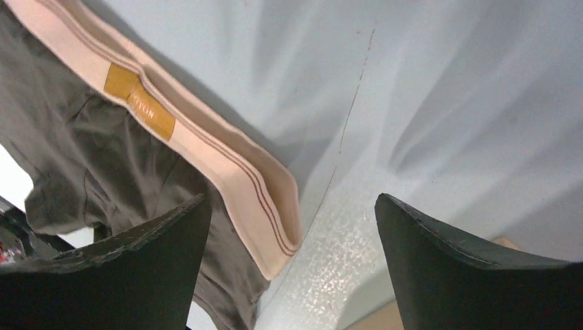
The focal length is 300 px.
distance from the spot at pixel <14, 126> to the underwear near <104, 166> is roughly twelve centimetres
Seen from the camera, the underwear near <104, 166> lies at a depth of twenty-four centimetres.
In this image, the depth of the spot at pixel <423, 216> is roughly eleven centimetres.
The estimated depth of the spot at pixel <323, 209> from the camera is eighteen centimetres.
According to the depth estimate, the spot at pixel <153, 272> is nine centimetres from the camera.
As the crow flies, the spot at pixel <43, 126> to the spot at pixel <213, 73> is nineteen centimetres.
